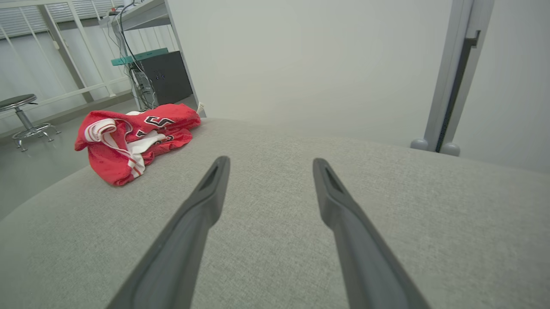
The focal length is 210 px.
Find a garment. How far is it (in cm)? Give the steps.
Position in the image: (125, 138)
Opposite edges: (90, 161), (173, 104)
Apparent span = √((173 - 90)² + (161 - 104)²) = 101 px
Physical span ≈ 18.7 cm
Depth = focal length × physical span / apparent span = 210 × 18.7 / 101 = 38.9 cm
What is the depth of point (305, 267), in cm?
17.5
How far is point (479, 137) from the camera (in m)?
0.46
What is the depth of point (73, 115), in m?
2.18
